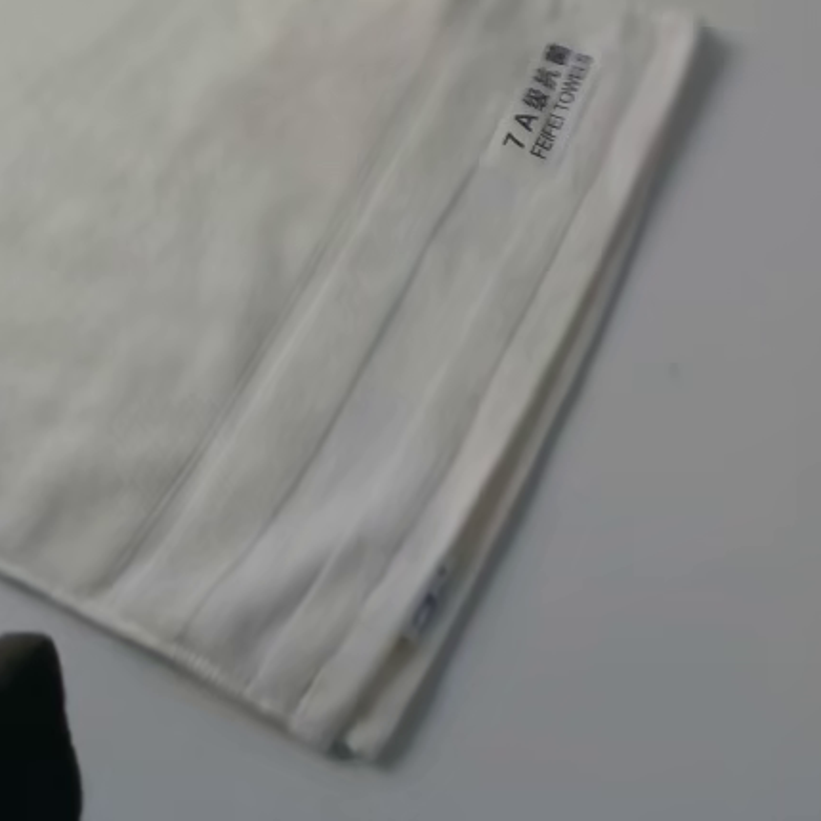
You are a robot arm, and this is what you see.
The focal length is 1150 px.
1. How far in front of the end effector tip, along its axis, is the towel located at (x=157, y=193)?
about 37.7 centimeters
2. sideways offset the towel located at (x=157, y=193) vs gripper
left: 13.7 centimeters
